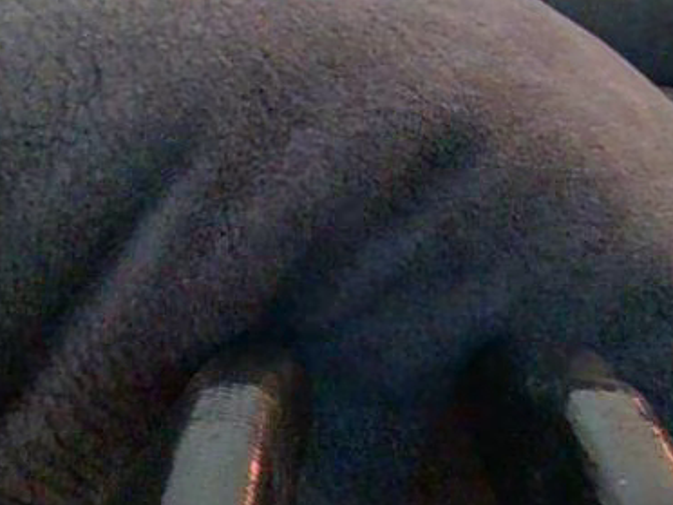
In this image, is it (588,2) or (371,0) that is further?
(588,2)

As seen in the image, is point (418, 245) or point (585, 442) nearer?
point (585, 442)

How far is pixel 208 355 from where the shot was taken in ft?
0.306

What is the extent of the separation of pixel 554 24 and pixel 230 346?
0.285ft

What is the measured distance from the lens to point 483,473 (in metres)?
0.107

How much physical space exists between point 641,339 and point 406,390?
3.6 centimetres

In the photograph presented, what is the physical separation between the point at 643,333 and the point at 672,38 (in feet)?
1.987

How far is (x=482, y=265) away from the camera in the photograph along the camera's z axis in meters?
0.100

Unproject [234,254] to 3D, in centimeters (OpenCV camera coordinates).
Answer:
(-1.3, 0.0, 9.2)

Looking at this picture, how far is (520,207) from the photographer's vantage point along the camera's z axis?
10.2 cm

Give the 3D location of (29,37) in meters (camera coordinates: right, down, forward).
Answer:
(-0.039, -0.027, 0.094)

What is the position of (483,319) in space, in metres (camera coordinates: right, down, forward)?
(0.021, 0.009, 0.100)

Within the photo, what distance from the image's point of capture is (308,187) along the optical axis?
0.309 ft

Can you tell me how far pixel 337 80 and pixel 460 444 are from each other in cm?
5.5

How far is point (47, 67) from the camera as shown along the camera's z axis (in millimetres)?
92

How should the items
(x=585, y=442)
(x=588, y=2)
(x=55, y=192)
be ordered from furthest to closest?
(x=588, y=2) → (x=55, y=192) → (x=585, y=442)

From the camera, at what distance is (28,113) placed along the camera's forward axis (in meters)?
0.090

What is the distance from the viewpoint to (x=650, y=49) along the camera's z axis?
2.056 feet

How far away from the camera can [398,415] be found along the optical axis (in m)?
0.103

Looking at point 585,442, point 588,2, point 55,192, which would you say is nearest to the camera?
point 585,442

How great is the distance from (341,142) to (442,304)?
0.026 m

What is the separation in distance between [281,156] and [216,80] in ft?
0.042
